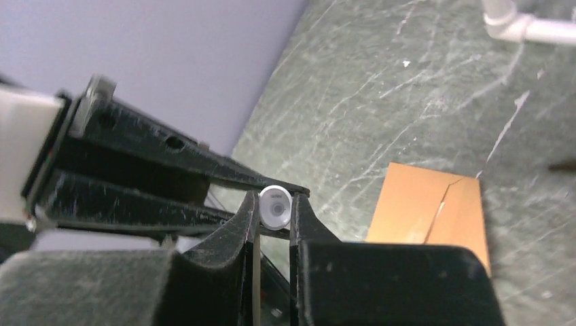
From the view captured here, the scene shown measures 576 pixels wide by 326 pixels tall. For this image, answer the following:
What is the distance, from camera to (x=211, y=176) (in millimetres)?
161

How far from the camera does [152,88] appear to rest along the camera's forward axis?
0.593 meters

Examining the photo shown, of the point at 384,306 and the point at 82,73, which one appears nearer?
the point at 384,306

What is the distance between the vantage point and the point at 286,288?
527 millimetres

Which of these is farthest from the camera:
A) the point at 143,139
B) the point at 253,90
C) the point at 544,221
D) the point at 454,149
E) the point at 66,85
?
the point at 253,90

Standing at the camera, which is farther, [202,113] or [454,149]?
[202,113]

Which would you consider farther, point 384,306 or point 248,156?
point 248,156

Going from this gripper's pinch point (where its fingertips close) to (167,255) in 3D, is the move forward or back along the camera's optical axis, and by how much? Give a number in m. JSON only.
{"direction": "back", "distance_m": 0.111}

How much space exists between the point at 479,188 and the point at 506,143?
0.218 ft

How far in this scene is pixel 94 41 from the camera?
0.505 metres

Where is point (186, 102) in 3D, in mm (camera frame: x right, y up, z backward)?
(-235, 129, -646)

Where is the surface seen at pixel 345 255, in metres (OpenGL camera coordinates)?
(0.006, -0.011, -0.033)

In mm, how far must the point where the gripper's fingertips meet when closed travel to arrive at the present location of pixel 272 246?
459

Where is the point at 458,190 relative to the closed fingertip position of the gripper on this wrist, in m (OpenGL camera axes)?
(0.225, -0.019, -0.239)

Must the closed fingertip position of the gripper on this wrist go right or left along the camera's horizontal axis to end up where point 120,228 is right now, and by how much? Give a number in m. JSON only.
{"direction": "left", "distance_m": 0.081}

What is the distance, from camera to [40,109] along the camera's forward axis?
137 mm

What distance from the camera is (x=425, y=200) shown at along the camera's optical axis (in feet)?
1.354

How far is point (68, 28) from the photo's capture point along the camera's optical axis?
0.478 m

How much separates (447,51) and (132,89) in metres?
0.565

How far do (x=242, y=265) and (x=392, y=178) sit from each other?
1.367 feet

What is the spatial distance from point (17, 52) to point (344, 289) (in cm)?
63.2

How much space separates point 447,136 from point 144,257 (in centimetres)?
45.4

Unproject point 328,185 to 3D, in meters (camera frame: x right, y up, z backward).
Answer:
(0.063, -0.043, -0.530)

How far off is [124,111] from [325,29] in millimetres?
578

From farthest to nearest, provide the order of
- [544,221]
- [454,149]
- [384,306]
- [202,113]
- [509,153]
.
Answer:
[202,113] → [454,149] → [509,153] → [544,221] → [384,306]

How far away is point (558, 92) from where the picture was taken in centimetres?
34.9

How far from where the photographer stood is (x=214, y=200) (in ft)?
2.424
